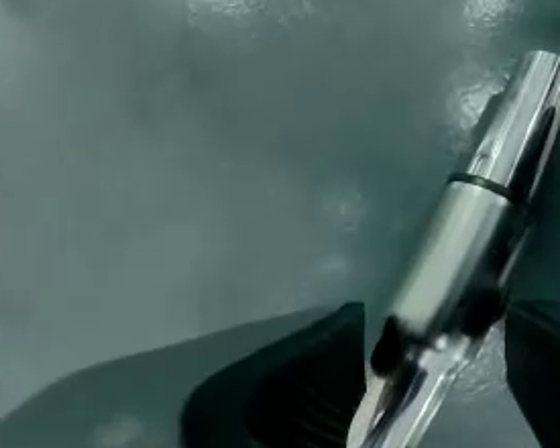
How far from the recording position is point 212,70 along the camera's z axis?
0.172 m

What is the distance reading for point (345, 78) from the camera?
0.150 meters

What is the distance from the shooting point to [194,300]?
166 millimetres

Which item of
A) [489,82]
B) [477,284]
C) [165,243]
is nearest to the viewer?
[477,284]

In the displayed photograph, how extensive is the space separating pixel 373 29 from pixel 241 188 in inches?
4.38

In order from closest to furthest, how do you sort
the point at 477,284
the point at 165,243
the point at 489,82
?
1. the point at 477,284
2. the point at 489,82
3. the point at 165,243

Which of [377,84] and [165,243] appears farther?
[165,243]

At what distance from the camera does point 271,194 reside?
157 millimetres

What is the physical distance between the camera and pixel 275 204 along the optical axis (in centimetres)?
15.6

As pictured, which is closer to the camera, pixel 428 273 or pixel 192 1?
pixel 428 273

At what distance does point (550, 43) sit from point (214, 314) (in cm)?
24.1

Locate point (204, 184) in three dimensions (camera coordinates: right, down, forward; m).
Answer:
(-0.038, -0.019, 0.168)

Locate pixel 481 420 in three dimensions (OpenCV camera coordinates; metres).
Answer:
(0.087, 0.106, 0.125)

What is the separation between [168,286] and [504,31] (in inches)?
9.09

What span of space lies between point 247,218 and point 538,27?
0.201m

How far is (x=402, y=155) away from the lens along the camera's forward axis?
5.46 inches

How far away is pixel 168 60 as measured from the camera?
0.598ft

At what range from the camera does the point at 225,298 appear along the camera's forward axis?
16.1 cm

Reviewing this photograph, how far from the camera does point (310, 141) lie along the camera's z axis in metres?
0.153

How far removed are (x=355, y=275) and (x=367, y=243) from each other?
0.016 meters

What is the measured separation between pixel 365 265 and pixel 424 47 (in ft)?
0.397

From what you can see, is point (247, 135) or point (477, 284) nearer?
point (477, 284)

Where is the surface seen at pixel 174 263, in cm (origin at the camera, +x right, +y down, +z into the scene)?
(-5.3, 2.0, 17.0)
